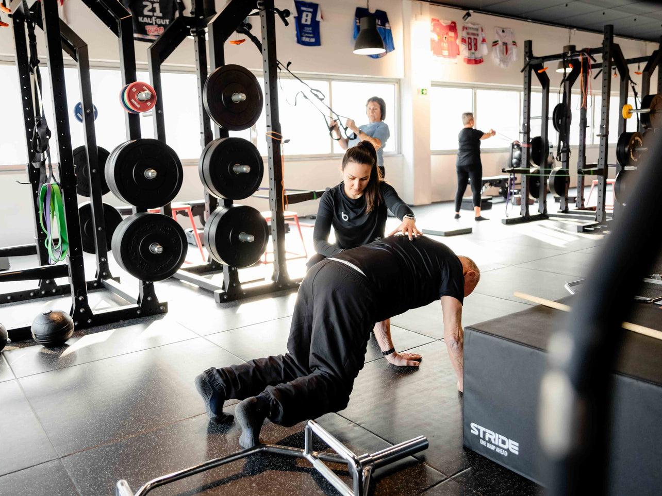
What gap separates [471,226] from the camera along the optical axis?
7544mm

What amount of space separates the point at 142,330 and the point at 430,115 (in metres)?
8.13

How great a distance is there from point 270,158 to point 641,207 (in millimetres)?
4189

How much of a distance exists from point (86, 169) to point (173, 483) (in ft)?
10.9

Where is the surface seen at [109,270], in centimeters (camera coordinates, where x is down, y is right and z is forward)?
(19, -191, 480)

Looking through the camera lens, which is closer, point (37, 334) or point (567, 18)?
point (37, 334)

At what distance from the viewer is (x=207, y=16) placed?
425 centimetres

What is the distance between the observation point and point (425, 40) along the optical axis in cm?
969

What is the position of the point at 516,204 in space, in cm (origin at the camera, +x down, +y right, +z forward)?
(-74, 318, 953)

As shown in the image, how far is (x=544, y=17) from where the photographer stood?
11.3 metres

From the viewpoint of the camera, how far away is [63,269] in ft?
12.4

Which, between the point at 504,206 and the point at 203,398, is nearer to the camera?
the point at 203,398

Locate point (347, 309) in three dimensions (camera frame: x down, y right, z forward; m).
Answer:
(0.21, 0.06, 1.93)

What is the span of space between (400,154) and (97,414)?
8398 millimetres

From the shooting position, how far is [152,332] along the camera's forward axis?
3521 millimetres

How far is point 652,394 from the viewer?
1381 mm

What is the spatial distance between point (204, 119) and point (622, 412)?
3902 millimetres

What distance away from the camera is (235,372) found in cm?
213

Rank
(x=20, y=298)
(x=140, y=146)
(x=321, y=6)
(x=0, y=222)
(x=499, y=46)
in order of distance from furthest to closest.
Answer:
(x=499, y=46) > (x=321, y=6) > (x=0, y=222) > (x=20, y=298) > (x=140, y=146)

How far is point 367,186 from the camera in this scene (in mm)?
2819

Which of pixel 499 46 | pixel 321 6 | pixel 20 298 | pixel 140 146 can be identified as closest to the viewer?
pixel 140 146

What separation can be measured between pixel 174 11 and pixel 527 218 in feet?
18.1
